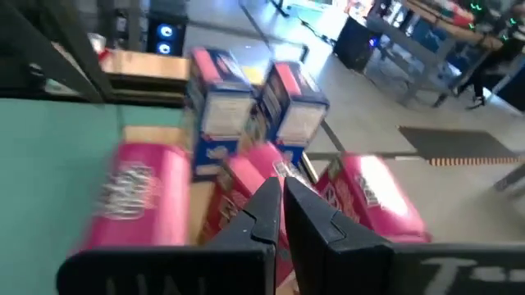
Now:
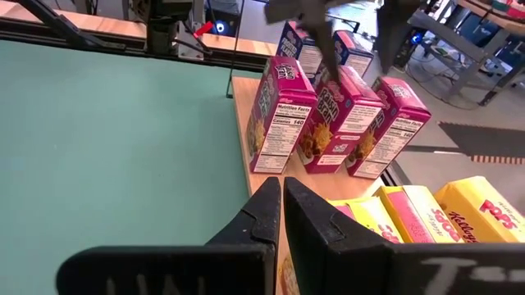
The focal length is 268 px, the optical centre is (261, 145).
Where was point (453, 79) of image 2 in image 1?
[408, 82]
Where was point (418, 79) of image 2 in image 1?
[377, 83]
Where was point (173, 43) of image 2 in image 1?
[33, 72]
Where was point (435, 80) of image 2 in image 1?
[393, 84]
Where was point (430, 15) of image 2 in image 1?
[384, 19]
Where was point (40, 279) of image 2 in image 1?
out of view
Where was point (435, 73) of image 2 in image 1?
[392, 76]
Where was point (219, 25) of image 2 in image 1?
[165, 29]
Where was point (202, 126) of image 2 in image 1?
[58, 218]
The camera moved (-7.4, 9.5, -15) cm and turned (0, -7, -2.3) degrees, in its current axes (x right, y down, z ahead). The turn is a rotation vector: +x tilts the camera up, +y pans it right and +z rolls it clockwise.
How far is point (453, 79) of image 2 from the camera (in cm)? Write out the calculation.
Same point in image 1: (408, 82)
Lens distortion: small
With the camera's turn undone = (408, 82) rotated by (0, 7, 2.3) degrees = (457, 84)
Shift in y = 84 - 79 = 5 px, too small to triangulate
Estimated depth ≈ 311.6 cm
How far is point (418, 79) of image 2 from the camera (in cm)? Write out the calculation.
Same point in image 1: (377, 83)
Lens distortion: small
With the camera's turn undone = (377, 83) rotated by (0, 7, 2.3) degrees = (421, 85)
Shift in y = 85 - 79 = 6 px, too small to triangulate
Estimated depth ≈ 306.0 cm
